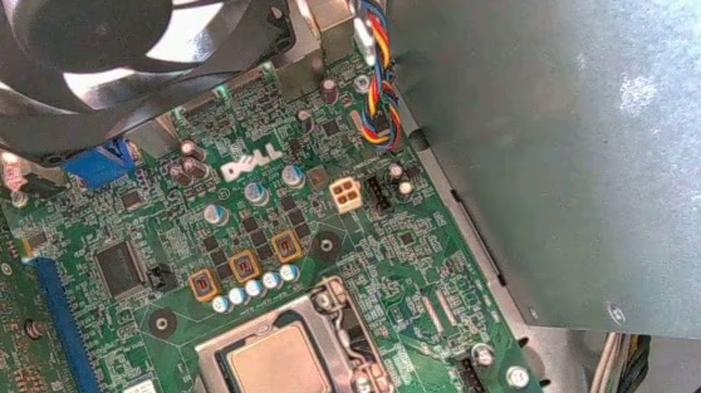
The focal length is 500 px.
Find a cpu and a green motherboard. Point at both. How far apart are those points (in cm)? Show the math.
Cpu: at (275, 376), depth ~ 19.5 cm
Green motherboard: at (400, 269), depth ~ 20.2 cm
Gap across the image ~ 6.5 cm
Depth gap = 20.2 - 19.5 = 0.7 cm
Total distance = sqrt(gap across the image**2 + depth gap**2) = sqrt(6.5**2 + 0.7**2) = 6.5 cm
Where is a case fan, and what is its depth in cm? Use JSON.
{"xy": [87, 23], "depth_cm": 11.7}
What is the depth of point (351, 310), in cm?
19.8
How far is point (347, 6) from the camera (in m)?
0.19
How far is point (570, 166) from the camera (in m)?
0.12
